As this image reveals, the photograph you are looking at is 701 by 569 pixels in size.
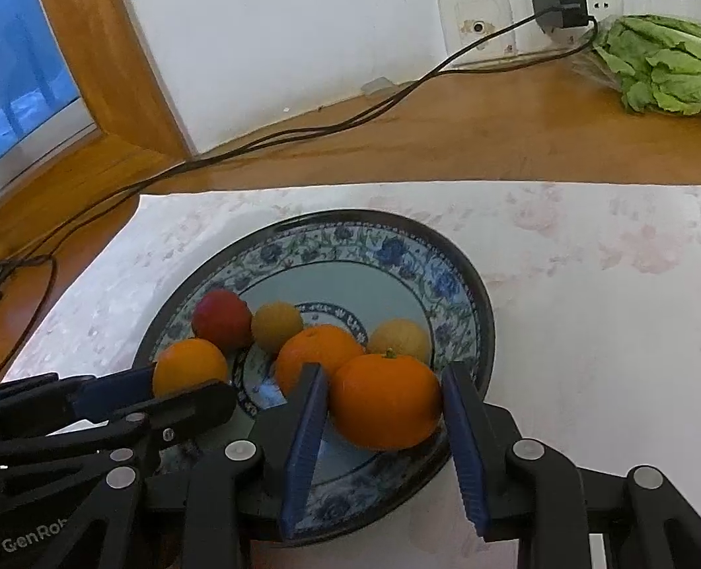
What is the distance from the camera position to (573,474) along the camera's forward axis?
6.5 centimetres

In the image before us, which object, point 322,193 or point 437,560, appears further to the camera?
point 322,193

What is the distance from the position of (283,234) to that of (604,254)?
177 millimetres

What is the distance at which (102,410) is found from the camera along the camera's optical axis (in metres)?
0.148

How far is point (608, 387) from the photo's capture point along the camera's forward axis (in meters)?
0.131

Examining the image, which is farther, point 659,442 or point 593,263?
point 593,263

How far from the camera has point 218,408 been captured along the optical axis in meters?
0.150

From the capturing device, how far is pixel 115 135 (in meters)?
0.412

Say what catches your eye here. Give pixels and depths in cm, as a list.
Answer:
- red apple (221, 317): 18.2 cm
- orange (188, 364): 15.8 cm
- tangerine (386, 400): 11.3 cm
- blue floral plate (386, 248): 20.9 cm
- pale floral cloth (684, 321): 13.3 cm

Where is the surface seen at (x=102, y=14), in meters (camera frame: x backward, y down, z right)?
(-0.308, -0.287, -0.281)

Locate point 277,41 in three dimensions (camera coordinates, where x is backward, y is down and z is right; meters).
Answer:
(-0.390, -0.269, -0.086)

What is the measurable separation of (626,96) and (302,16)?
343 millimetres

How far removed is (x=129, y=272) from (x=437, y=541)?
291mm

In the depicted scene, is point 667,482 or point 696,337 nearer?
point 667,482

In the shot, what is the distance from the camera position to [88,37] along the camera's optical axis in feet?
1.056

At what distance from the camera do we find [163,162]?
0.448 meters

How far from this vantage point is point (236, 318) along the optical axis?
184 millimetres

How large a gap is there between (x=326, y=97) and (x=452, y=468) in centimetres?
42.7
